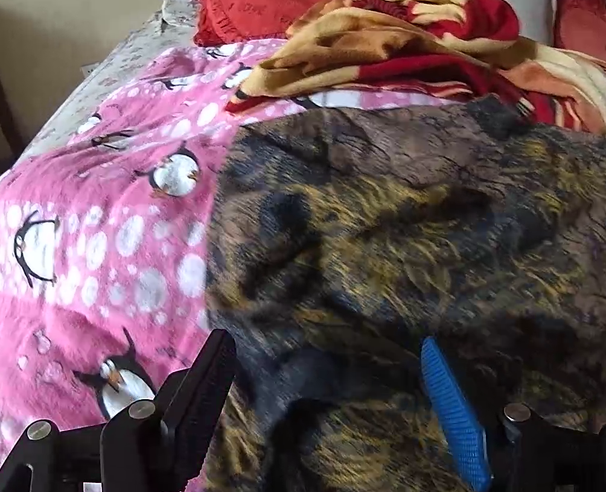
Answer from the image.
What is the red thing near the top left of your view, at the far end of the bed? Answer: It looks like a red pillow with some writing on it.
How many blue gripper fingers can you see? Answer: Just one
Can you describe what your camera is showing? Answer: My gripper is over a bed where a dark patterned cloth lies on a pink penguin blanket, with a red, orange and cream blanket bunched up behind them.
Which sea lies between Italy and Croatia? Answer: The Adriatic Sea lies between Italy and Croatia.
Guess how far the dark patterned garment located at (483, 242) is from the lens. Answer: approx. 0.153 m
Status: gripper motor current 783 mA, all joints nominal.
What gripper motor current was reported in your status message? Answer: 783 mA
